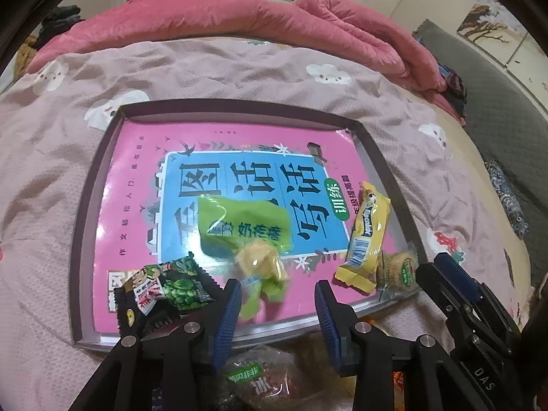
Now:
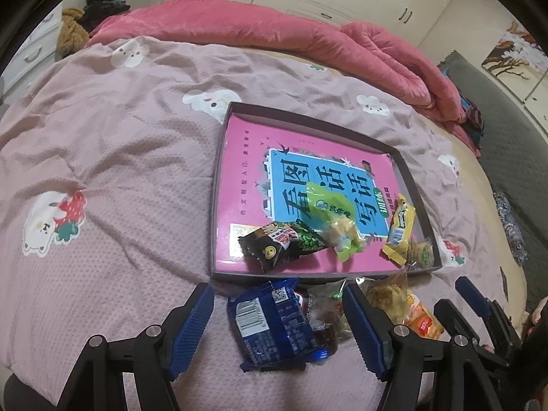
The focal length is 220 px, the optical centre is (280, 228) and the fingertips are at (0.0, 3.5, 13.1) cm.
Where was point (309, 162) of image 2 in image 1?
[221, 159]
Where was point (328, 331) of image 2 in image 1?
out of view
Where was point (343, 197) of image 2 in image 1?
[269, 203]
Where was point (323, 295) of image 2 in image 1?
[224, 376]
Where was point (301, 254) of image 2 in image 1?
[181, 314]
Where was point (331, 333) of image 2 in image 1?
out of view
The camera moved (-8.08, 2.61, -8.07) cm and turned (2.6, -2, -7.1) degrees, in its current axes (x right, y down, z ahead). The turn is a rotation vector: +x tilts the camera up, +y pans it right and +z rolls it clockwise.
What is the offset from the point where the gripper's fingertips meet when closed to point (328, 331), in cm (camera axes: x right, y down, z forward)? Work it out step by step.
Same point in image 1: out of view, so can't triangulate
Estimated depth: about 17.8 cm
Right of the camera: about 4.3 cm
Down from the camera: about 9.2 cm
From the fingertips = (right, down, depth) - fingertips = (4.3, 9.2, 17.8) - (0.0, 3.5, 13.1) = (4.3, 5.7, 4.7) cm
Between the fingers? no
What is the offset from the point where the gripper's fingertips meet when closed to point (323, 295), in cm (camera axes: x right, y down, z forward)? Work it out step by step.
Same point in image 1: (224, 376)
Lens distortion: too large to triangulate
Estimated depth: about 18.1 cm
Right of the camera: about 3.8 cm
Down from the camera: about 5.7 cm
From the fingertips = (right, down, depth) - fingertips = (3.8, 5.7, 18.1) - (0.0, 3.5, 13.1) = (3.8, 2.2, 5.0) cm
Between the fingers? no
